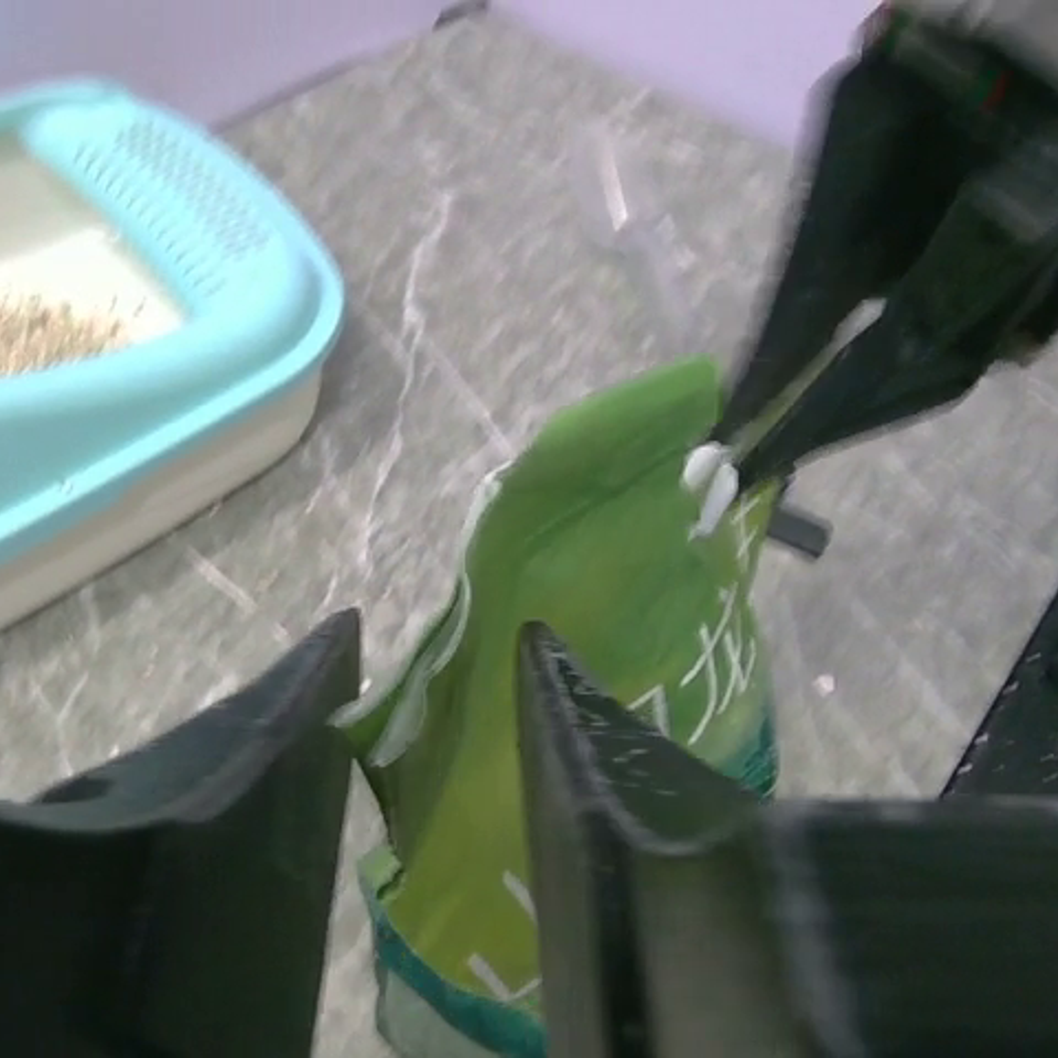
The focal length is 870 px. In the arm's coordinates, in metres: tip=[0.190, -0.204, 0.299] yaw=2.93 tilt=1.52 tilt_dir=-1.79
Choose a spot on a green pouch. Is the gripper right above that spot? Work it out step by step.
Green pouch: pixel (580, 541)
Going straight down, the gripper lands at: (443, 958)
Offset right in the image ~ 0.030 m
Offset up in the image ~ 0.040 m
Image right, in the arm's axes = (cos(yaw), sin(yaw)) = (cos(2.93), sin(2.93)) = (-0.978, 0.210)
Image up, in the arm's axes = (-sin(yaw), cos(yaw)) = (-0.210, -0.978)
Move = offset right * image right + offset up * image up = 0.030 * (-0.978, 0.210) + 0.040 * (-0.210, -0.978) = (-0.038, -0.033) m
Goal = tip + move = (0.190, -0.204) + (-0.038, -0.033) = (0.152, -0.237) m
Distance to move = sqrt((-0.038)**2 + (-0.033)**2) = 0.050 m
Lined up (within 0.02 m)? 0.050 >= 0.02, so no
